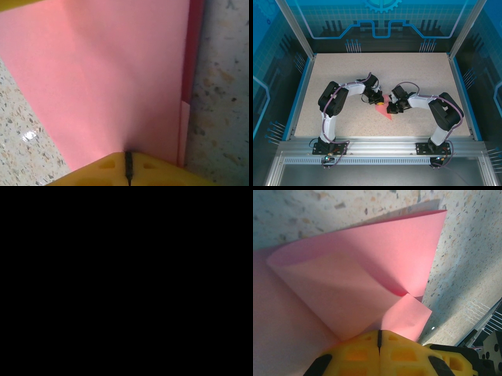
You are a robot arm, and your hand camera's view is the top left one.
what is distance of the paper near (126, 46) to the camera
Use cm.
Approximately 7.5cm.
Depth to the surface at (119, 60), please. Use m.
Estimated at 0.079m.
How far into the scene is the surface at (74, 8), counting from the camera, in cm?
8.1cm from the camera.
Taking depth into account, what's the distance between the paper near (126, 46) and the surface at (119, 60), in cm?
That's roughly 0.6cm.
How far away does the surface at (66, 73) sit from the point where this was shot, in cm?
It's 9.7cm away.
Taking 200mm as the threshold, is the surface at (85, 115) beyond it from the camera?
No.
